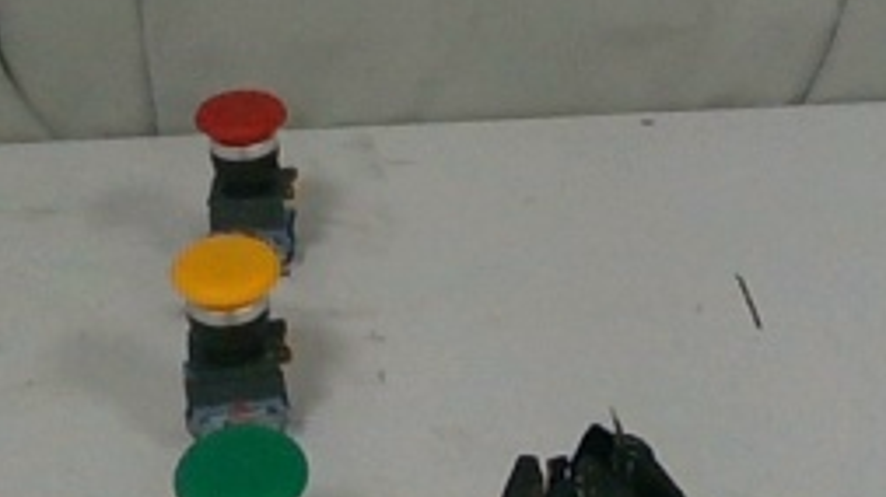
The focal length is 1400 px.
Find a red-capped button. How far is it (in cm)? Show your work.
Position in the image: (243, 117)
Endpoints: (194, 119), (285, 119)
Span in the image = 285 - 194 = 91 px
True span: about 3.8 cm
Depth = focal length * true span / span in the image = 1400 * 3.8 / 91 = 58.5 cm
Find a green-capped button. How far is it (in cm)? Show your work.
Position in the image: (243, 470)
Endpoints: (176, 476), (306, 476)
Span in the image = 306 - 176 = 130 px
True span: about 3.7 cm
Depth = focal length * true span / span in the image = 1400 * 3.7 / 130 = 39.8 cm
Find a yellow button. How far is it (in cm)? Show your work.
Position in the image: (229, 274)
Endpoints: (173, 273), (278, 273)
Span in the image = 278 - 173 = 105 px
True span: about 3.7 cm
Depth = focal length * true span / span in the image = 1400 * 3.7 / 105 = 49.3 cm
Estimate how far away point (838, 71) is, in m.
0.708
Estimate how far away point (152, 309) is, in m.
0.591
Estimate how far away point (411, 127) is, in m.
0.712
